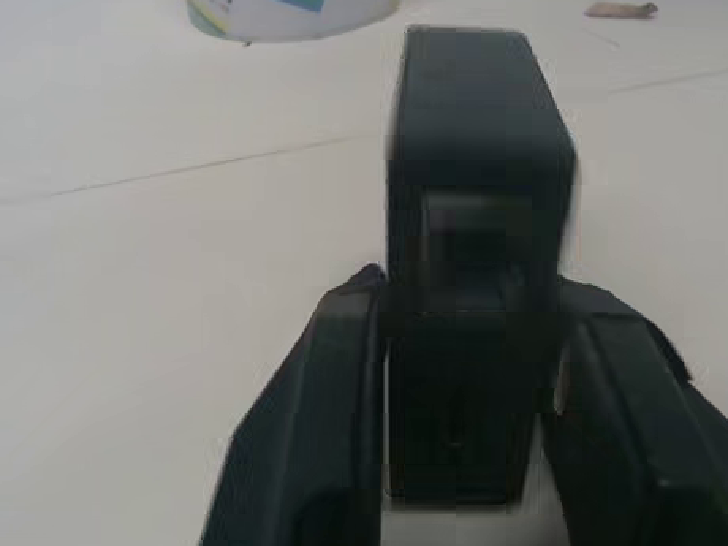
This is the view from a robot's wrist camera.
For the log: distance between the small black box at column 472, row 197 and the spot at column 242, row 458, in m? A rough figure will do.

0.04 meters

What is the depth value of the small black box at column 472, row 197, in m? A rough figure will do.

0.07 meters

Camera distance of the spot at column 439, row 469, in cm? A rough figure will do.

9 centimeters

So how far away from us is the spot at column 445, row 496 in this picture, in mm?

96 millimeters

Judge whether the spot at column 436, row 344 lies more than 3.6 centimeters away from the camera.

yes

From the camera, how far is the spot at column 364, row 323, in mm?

79 millimeters

